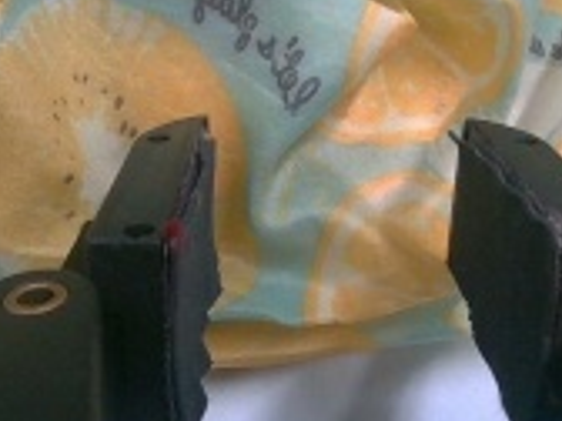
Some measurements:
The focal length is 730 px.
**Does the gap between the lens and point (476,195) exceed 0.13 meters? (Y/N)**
N

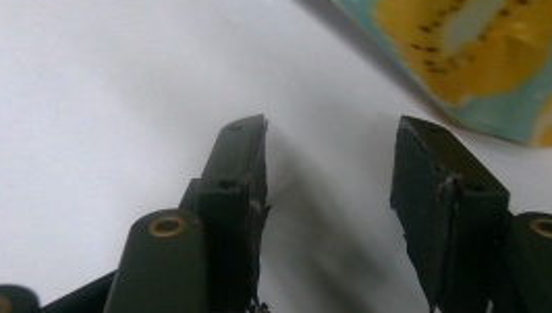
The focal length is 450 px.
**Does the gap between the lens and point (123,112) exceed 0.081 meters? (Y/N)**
Y

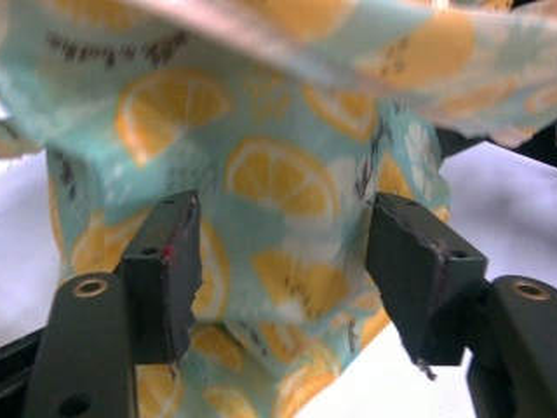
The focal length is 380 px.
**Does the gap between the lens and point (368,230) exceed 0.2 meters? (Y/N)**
N

